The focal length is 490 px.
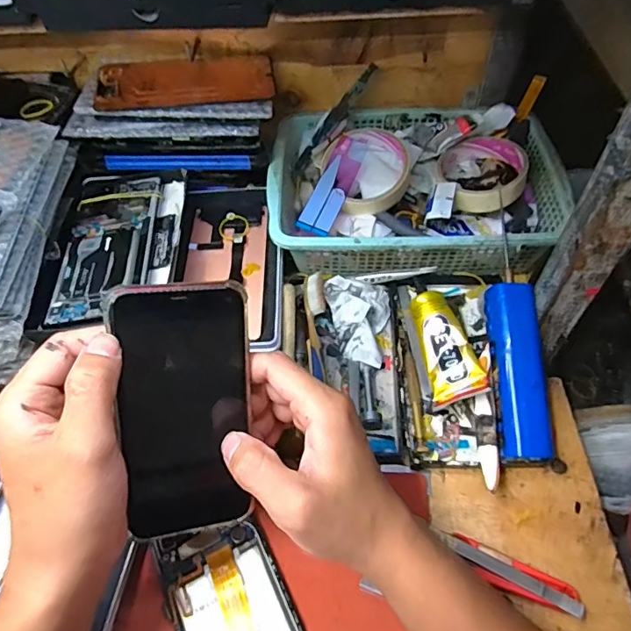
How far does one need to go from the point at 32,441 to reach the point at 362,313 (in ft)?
0.898

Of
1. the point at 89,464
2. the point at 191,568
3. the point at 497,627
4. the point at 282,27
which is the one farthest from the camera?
the point at 282,27

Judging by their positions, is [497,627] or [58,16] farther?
[58,16]

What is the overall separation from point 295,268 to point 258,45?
0.215 metres

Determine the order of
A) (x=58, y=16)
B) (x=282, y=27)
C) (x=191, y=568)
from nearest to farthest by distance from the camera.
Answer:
(x=191, y=568), (x=58, y=16), (x=282, y=27)

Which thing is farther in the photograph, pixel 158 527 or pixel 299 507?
pixel 158 527

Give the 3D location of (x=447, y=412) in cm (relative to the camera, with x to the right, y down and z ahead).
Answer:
(10.7, 7.9, 40.1)

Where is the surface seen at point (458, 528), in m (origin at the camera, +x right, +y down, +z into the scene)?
(0.102, 0.153, 0.353)

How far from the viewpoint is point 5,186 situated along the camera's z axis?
37.9cm

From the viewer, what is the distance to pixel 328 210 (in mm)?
459

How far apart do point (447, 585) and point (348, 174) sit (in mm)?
358

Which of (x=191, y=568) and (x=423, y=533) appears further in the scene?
(x=191, y=568)

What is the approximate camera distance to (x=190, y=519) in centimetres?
30.1

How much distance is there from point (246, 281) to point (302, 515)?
0.234 m

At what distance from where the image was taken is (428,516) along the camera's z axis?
357 mm

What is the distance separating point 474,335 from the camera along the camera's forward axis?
44.2 centimetres

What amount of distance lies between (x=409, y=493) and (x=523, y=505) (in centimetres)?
8.2

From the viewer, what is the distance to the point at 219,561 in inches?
13.20

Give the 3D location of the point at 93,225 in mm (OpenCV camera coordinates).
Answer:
(-195, -80, 434)

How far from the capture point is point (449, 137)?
48.9 cm

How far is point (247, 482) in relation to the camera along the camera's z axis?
25.4cm

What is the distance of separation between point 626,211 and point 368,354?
0.694 ft

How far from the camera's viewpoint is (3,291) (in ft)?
1.145
